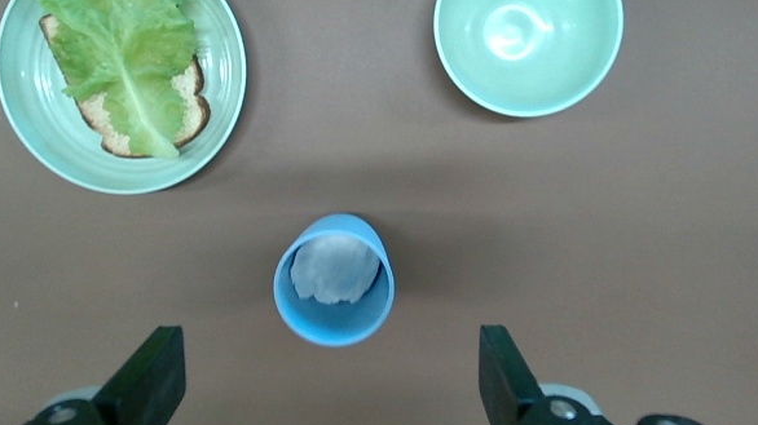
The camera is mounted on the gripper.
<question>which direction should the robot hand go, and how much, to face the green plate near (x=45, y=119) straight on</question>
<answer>0.252 meters left, 0.064 meters up</answer>
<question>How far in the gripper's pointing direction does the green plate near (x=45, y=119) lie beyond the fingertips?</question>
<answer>0.250 meters</answer>
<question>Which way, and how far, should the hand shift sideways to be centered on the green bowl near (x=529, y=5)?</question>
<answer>0.140 meters right</answer>
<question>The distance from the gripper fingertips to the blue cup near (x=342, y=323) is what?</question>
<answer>0.207 meters</answer>
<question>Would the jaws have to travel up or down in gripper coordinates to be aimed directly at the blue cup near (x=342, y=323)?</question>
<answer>Down</answer>
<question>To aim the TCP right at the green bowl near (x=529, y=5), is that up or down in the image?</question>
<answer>Up</answer>
